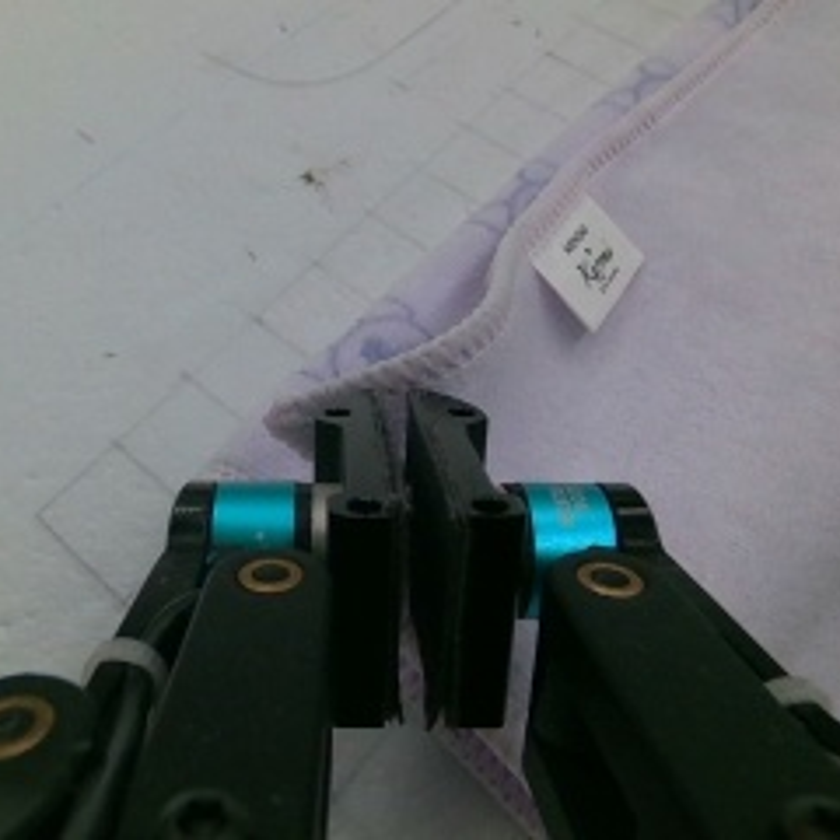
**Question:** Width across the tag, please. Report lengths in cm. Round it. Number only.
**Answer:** 2

